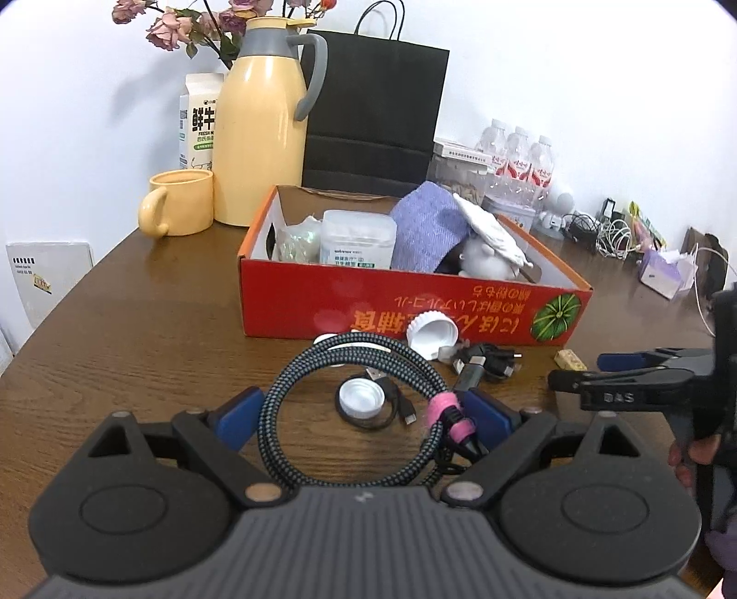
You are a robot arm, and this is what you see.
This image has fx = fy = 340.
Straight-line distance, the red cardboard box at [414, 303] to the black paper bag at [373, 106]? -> 430 mm.
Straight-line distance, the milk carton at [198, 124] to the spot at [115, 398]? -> 449 mm.
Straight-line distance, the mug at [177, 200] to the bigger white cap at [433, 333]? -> 366 mm.
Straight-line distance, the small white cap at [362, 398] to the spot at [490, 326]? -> 142 mm.
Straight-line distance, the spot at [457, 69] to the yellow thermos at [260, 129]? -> 458 mm.
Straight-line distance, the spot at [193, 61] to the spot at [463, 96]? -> 579 mm.
